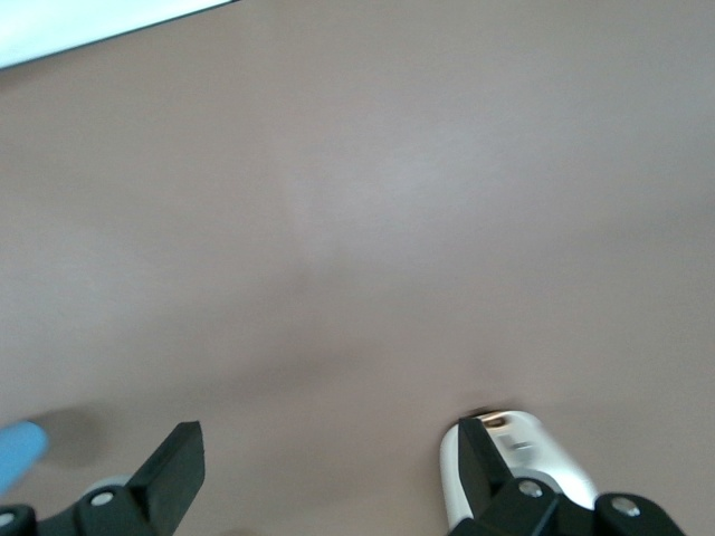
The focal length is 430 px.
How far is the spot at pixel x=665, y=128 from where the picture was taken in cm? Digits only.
56.1
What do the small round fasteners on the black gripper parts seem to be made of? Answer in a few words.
Silvery metal
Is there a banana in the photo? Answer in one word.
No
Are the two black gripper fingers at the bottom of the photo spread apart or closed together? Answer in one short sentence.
The gripper fingers are spread apart.
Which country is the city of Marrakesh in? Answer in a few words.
Morocco
